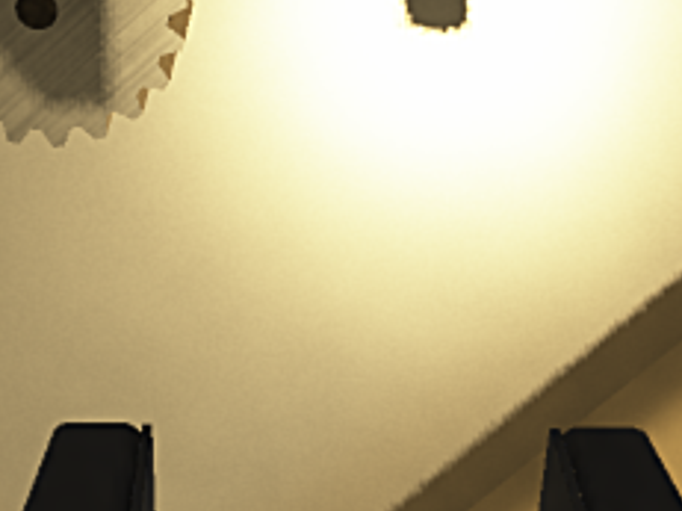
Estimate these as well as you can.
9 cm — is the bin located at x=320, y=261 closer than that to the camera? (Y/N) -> N
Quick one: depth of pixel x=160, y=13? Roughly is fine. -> 18 cm, roughly.
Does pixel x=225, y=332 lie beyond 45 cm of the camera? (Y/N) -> N
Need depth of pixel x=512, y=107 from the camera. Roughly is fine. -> Pixel x=512, y=107 sits about 21 cm away.
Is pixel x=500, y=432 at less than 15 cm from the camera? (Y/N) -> N
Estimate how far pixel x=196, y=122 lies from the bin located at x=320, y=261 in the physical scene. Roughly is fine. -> My estimate is 3 cm.
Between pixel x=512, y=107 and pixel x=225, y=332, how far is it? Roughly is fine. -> The distance is about 6 cm.
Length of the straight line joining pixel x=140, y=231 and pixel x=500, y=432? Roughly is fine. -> Around 7 cm.
